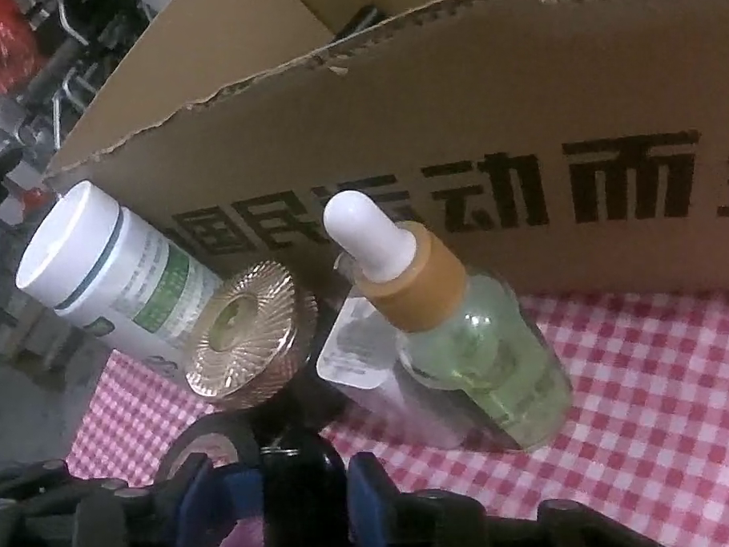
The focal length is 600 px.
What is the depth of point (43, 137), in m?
1.520
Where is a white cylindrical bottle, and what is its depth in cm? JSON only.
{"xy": [96, 264], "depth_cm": 21.0}
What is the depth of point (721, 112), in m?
0.084
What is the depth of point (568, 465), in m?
0.147
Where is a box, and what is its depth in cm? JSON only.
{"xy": [693, 104], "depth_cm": 8.7}
